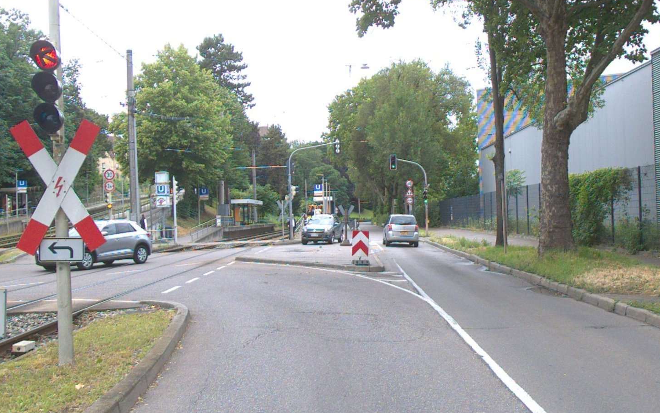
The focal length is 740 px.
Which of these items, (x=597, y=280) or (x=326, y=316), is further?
(x=597, y=280)

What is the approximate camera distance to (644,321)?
11009 millimetres

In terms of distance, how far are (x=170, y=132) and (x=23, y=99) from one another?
27027 millimetres

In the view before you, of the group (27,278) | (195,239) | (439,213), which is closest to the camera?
(27,278)

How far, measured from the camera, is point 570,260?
17.5m

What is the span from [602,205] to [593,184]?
794 millimetres

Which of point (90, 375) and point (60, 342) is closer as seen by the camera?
point (90, 375)

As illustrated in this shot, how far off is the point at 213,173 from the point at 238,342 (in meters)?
53.9

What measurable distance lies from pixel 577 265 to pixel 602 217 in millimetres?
11420

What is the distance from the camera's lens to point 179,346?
858 cm

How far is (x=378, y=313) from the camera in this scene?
1181 centimetres

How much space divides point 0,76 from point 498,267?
63.4 m

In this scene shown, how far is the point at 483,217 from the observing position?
51.2m

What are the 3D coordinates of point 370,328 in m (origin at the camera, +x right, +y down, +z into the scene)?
(0.56, 1.61, 10.13)

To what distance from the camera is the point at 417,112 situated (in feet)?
240

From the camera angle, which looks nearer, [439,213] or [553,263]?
[553,263]

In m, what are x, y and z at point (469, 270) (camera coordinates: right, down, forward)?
(4.22, 1.83, 22.08)

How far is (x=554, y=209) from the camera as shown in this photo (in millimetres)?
18912

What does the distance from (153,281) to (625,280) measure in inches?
434

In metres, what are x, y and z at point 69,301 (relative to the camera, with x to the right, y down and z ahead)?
(-4.91, 1.71, 14.15)

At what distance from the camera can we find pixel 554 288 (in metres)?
16.2

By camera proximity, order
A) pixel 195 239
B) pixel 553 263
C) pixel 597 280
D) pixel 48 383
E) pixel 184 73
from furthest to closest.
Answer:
pixel 184 73, pixel 195 239, pixel 553 263, pixel 597 280, pixel 48 383

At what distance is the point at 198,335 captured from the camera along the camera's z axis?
9505mm
